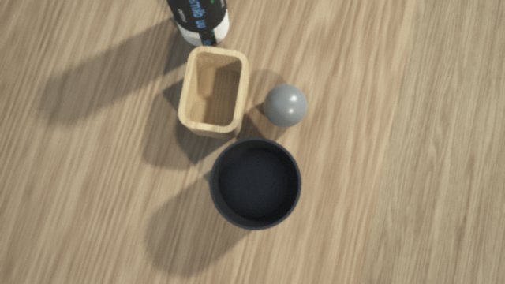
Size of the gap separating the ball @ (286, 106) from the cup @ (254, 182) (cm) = 2.3
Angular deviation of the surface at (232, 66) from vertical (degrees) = 0
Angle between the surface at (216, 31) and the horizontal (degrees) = 90
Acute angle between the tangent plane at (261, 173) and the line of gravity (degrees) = 90
